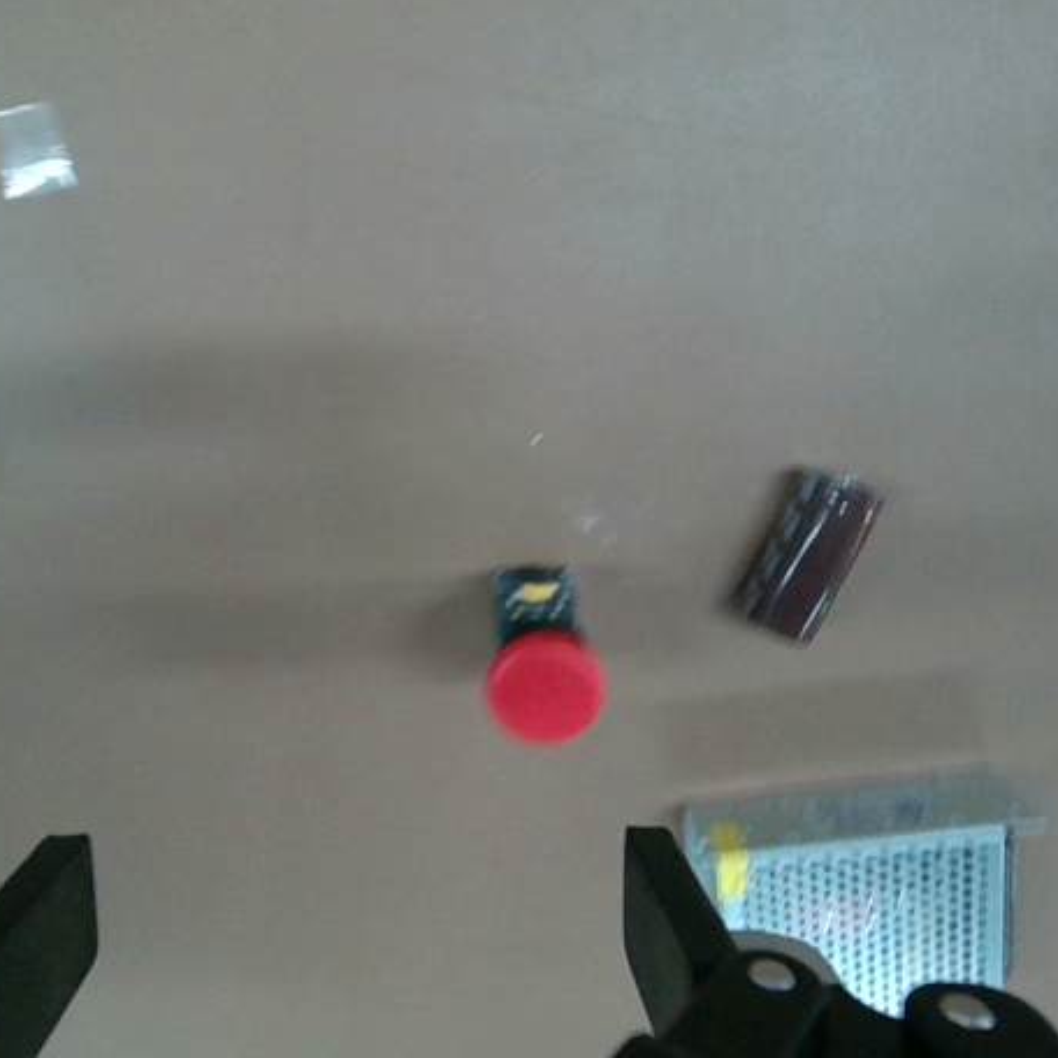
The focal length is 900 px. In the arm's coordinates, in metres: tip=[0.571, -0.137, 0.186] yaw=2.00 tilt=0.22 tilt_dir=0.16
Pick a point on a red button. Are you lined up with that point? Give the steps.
Red button: at (546, 685)
Going straight down, the gripper lands at: (422, 519)
Offset right in the image ≈ 0.043 m
Offset up in the image ≈ -0.033 m
Image right, in the arm's axes = (cos(yaw), sin(yaw)) = (cos(2.00), sin(2.00)) = (-0.416, 0.909)
Image up, in the arm's axes = (-sin(yaw), cos(yaw)) = (-0.909, -0.416)
Move = offset right × image right + offset up × image up = 0.043 × (-0.416, 0.909) + (-0.033) × (-0.909, -0.416) = (0.012, 0.053) m
Goal = tip + move = (0.571, -0.137) + (0.012, 0.053) = (0.583, -0.084) m
Distance to move = √(0.012² + 0.053²) = 0.054 m
Lined up (within 0.02 m)? 0.054 ≥ 0.02, so no
